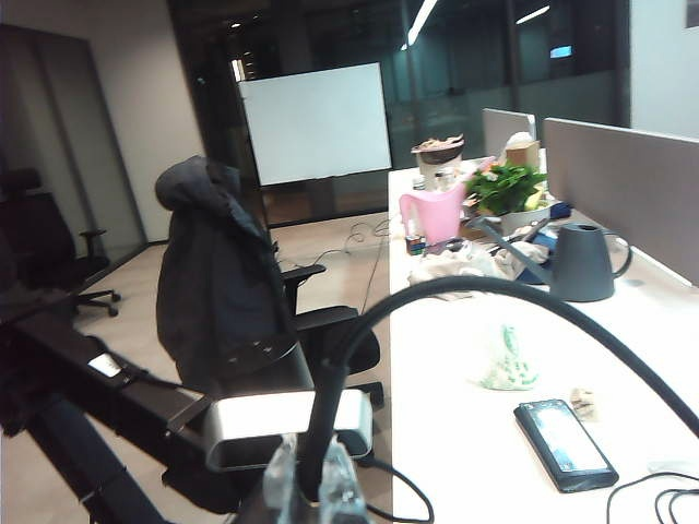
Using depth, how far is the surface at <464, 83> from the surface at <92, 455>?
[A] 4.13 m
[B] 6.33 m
[A]
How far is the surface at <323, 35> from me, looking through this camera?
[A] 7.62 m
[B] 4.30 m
[B]
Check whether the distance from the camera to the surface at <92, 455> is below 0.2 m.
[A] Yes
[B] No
[B]
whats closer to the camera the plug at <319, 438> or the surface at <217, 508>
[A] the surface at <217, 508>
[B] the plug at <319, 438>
[B]
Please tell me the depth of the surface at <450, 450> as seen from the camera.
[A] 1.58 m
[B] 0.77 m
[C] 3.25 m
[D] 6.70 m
[B]
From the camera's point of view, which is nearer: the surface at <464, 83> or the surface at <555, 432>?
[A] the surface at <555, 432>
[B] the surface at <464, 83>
[A]
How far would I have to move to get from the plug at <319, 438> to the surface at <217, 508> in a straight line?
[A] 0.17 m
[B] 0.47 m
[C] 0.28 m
[C]
